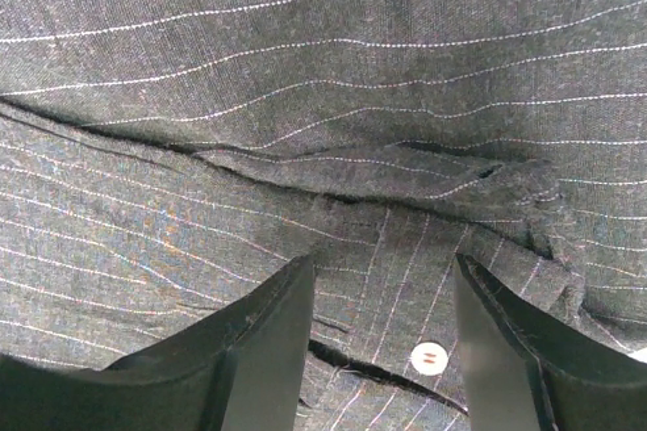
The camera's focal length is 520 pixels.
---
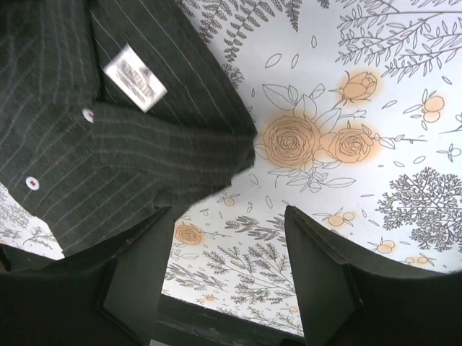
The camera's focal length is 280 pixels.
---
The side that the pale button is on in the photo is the left.
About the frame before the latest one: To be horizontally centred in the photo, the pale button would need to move left.
